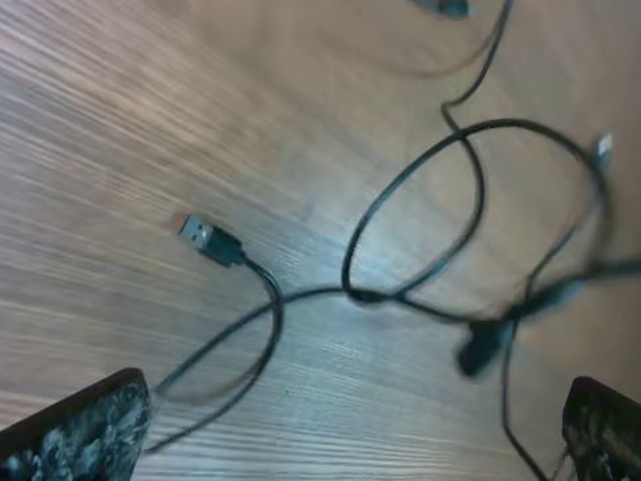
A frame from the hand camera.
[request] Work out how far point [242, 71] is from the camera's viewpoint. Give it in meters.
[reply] 0.203 meters
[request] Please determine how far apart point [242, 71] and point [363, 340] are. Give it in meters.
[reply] 0.185 meters
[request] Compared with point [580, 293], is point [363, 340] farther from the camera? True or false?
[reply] False
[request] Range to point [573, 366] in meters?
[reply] 0.497 meters
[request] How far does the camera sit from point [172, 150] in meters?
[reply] 0.199 meters
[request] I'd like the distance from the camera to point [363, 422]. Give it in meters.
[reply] 0.323 meters
